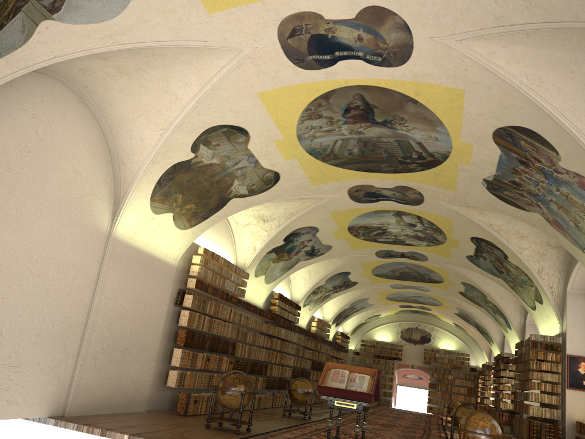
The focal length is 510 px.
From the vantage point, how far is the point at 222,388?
40.3 feet

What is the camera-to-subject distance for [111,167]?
11.8 m

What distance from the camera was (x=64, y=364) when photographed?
1079 cm

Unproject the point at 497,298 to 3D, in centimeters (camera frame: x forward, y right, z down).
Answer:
(2320, 941, 316)

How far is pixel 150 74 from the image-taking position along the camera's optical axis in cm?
1013

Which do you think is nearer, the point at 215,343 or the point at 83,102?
the point at 83,102

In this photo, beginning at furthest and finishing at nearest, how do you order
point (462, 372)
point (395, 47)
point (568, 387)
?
point (462, 372), point (568, 387), point (395, 47)

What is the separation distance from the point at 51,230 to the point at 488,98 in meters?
8.87

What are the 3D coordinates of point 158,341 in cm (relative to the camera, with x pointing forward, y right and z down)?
(1414, -374, 312)

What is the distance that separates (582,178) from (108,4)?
897 centimetres

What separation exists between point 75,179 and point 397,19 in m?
7.17

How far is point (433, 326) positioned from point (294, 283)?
63.5 ft

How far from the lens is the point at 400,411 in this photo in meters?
33.9

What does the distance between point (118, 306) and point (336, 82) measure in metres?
7.33

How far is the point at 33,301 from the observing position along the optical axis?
9.86 m

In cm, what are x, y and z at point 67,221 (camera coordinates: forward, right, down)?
(1059, -470, -17)

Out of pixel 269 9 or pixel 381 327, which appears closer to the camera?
pixel 269 9

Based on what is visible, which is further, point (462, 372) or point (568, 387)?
point (462, 372)

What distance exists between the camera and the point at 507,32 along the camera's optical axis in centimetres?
769

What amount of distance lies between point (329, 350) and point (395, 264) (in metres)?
10.4

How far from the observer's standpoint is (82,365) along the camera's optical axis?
11174mm

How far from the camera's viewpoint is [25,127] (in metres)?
9.38

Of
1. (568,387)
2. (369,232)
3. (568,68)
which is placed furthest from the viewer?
(369,232)
